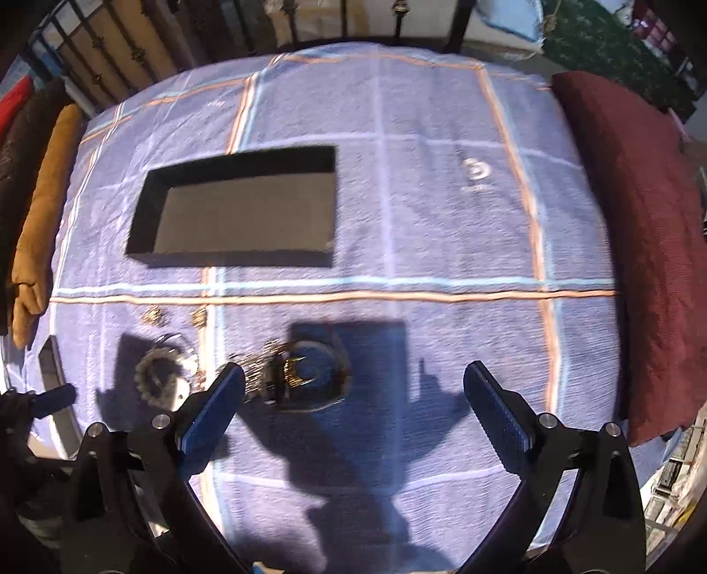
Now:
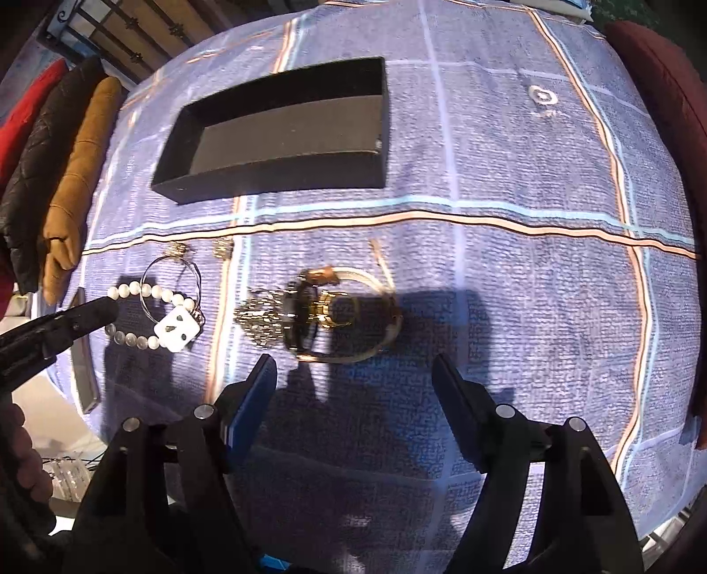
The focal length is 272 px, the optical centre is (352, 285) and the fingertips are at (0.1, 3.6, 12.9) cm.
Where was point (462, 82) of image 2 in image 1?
[404, 159]
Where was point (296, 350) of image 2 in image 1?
[271, 403]
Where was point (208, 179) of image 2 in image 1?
[180, 256]
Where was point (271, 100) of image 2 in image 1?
[232, 173]
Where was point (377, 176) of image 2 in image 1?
[326, 260]
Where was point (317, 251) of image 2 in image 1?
[279, 322]
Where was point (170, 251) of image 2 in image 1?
[147, 314]
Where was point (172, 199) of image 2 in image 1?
[142, 262]
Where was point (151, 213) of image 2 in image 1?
[123, 273]
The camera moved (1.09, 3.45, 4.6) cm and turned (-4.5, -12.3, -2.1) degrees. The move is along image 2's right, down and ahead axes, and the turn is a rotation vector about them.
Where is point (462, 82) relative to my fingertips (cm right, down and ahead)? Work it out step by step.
Match in image 1: (404, 159)
Lens distortion: too large to triangulate
Depth by eye ≈ 17.1 cm
Right of the camera ≈ 9.5 cm
Down from the camera ≈ -17.5 cm
From the fingertips = (right, down, depth) − fingertips = (9.5, -17.5, 17.1) − (0.1, 3.6, 12.9) = (9.4, -21.1, 4.2) cm
Would the fingertips close on that exact spot? no
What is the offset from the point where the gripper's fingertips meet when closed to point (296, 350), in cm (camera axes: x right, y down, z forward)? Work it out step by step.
Match in image 1: (271, 403)
Lens distortion: too large to triangulate
Depth by eye ≈ 15.2 cm
Right of the camera = (x − centre x) × depth / focal length = (296 − 352) × 15.2 / 272 = -3.1 cm
Down from the camera = (y − centre y) × depth / focal length = (350 − 285) × 15.2 / 272 = 3.6 cm
From the fingertips = (right, down, depth) − fingertips = (-3.1, 3.6, 15.2) − (0.1, 3.6, 12.9) = (-3.2, 0.0, 2.3) cm
Would the fingertips close on that exact spot? no
